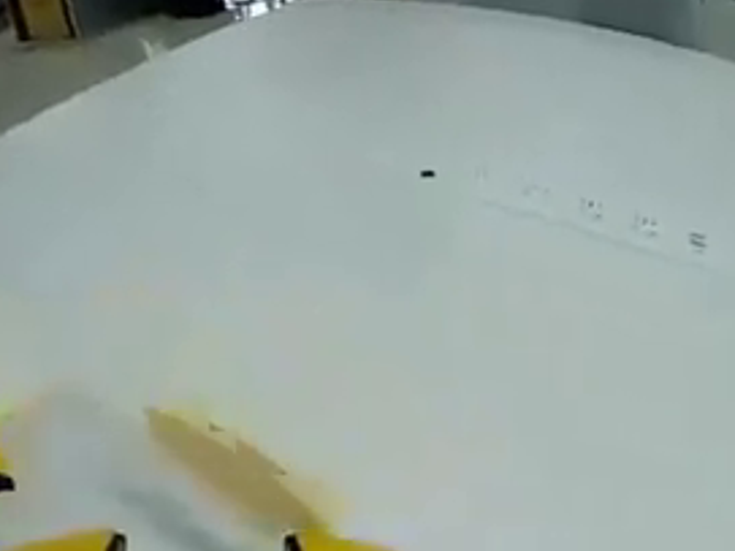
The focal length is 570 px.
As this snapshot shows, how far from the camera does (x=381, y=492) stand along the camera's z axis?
0.730 feet

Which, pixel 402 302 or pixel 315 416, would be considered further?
pixel 402 302

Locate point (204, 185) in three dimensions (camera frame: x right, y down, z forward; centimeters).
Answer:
(-12.4, -7.0, 42.4)

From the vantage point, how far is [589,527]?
0.206 meters

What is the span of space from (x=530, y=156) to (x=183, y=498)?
369 millimetres

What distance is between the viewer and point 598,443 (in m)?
0.238

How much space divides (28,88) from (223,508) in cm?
378.6

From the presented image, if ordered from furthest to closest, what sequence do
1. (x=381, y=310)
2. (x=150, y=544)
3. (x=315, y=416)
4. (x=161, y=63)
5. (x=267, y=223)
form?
(x=161, y=63) → (x=267, y=223) → (x=381, y=310) → (x=315, y=416) → (x=150, y=544)

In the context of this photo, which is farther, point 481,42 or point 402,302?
point 481,42

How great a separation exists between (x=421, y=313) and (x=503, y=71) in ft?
1.411

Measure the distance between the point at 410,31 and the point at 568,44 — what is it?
23.3 cm

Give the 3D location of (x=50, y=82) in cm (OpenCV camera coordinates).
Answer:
(-199.1, -127.6, 311.8)

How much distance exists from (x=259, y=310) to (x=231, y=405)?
0.225ft

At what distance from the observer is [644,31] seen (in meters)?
0.793

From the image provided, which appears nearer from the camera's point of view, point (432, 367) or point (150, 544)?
point (150, 544)

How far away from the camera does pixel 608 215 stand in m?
0.383

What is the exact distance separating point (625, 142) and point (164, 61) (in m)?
0.614

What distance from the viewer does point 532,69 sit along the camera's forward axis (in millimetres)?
640

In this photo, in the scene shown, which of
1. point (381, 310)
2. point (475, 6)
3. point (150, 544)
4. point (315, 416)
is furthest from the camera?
point (475, 6)

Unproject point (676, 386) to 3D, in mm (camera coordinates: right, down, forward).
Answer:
(164, 55, 261)

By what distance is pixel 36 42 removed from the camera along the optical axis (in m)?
4.146

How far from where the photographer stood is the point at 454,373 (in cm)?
27.4

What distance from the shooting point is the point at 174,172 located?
447 mm
